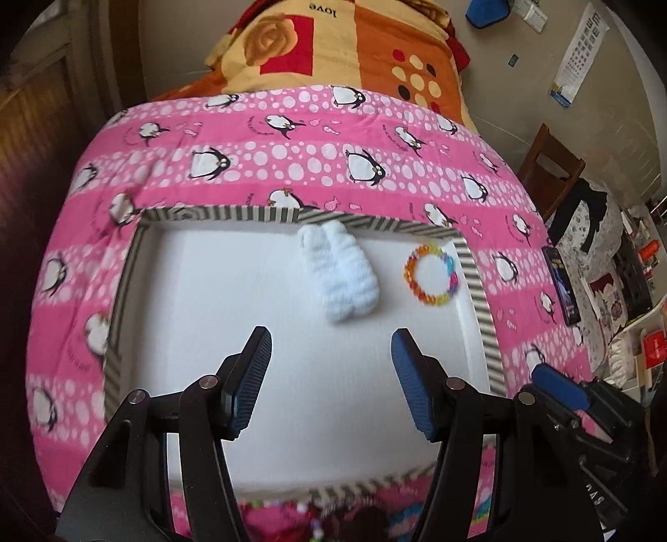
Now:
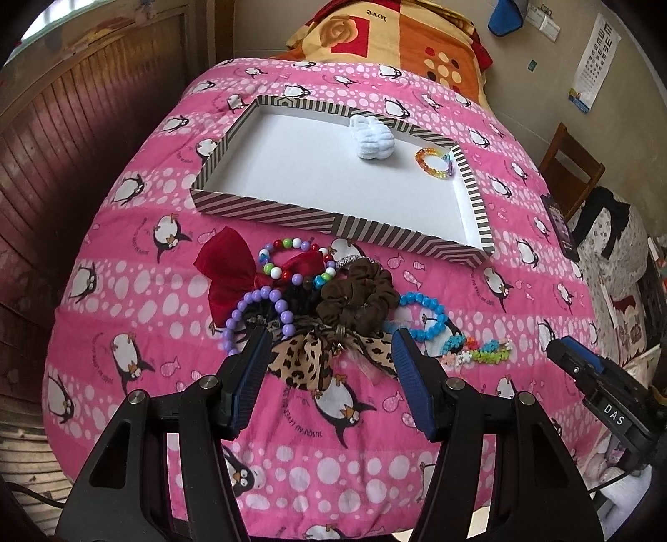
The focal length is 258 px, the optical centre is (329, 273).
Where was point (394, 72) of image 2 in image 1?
[354, 96]
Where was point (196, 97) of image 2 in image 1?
[75, 206]
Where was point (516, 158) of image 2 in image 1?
[516, 203]
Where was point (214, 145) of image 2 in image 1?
[105, 327]
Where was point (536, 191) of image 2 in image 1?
[538, 246]
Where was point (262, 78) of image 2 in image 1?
[160, 144]
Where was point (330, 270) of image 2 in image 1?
[318, 535]
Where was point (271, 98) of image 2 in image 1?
[164, 210]
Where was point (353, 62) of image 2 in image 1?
[293, 87]
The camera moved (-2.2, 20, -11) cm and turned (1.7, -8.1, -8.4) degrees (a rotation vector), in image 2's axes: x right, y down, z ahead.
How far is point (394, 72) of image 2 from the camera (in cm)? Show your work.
Match in image 1: (354, 96)
Lens distortion: too large to triangulate
Depth ≈ 43.0 cm
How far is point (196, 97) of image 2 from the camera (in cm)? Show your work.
Match in image 1: (75, 206)
Lens distortion: too large to triangulate
Depth ≈ 33.6 cm
